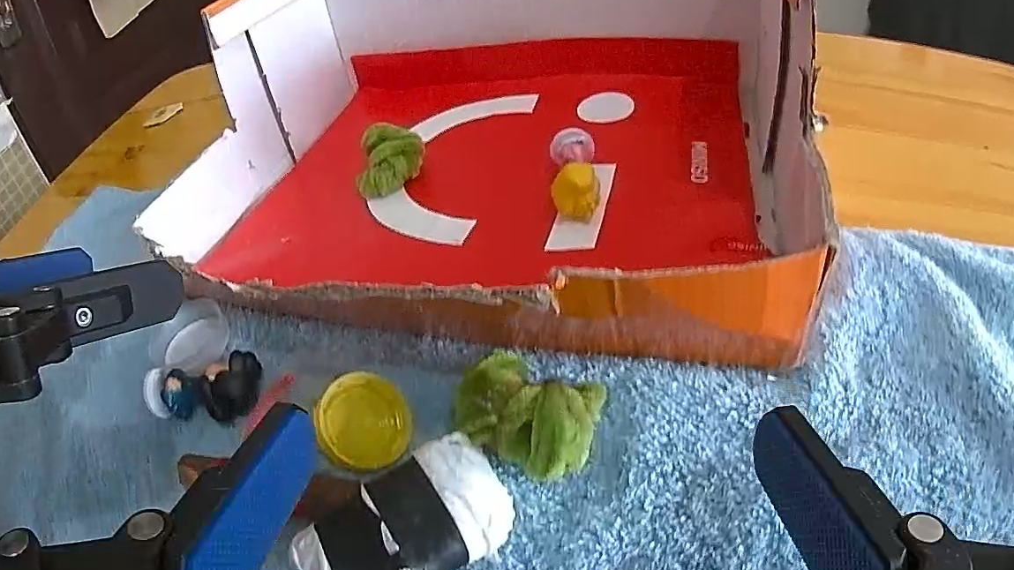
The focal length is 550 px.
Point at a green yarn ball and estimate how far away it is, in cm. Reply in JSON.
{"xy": [388, 159], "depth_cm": 25.8}
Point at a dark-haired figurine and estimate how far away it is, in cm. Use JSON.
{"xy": [214, 386], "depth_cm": 17.3}
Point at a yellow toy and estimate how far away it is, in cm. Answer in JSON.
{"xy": [574, 190], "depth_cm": 21.9}
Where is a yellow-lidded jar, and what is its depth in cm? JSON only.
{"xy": [362, 422], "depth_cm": 16.1}
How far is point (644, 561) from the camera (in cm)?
12.9
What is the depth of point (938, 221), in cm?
20.9
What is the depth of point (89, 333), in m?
0.11
